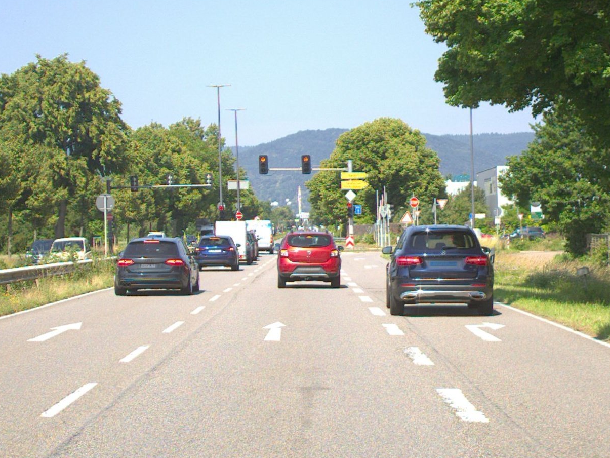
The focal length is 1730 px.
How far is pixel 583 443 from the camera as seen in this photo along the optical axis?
1257cm

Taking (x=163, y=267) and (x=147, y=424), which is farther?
(x=163, y=267)

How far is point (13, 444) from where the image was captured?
12479 millimetres

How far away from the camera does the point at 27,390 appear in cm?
1646

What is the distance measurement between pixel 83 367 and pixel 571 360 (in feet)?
18.7

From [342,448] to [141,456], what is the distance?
1.44 meters

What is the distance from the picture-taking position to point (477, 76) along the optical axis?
35953 mm

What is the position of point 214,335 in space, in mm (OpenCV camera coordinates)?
(-1316, 1535, 25272)

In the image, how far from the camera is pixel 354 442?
12609 mm

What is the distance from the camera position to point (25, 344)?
903 inches

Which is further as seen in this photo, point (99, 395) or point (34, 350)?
point (34, 350)

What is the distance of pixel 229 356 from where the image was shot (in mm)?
20769

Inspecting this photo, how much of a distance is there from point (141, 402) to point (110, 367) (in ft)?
13.3

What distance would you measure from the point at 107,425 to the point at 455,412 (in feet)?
10.0

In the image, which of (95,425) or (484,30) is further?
(484,30)

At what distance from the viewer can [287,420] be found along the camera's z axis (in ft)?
45.9

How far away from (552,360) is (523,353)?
36.4 inches

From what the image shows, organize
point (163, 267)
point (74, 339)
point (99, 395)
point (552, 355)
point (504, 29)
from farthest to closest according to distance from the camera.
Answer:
point (163, 267), point (504, 29), point (74, 339), point (552, 355), point (99, 395)

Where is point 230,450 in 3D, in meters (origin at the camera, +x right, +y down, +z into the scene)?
(-0.52, 1.53, 12.05)

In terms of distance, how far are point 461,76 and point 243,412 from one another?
22467 millimetres

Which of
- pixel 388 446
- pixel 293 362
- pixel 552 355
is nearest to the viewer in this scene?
pixel 388 446

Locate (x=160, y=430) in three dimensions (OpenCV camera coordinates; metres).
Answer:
(-1.11, 1.54, 13.27)

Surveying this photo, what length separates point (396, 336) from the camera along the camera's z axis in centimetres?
2507
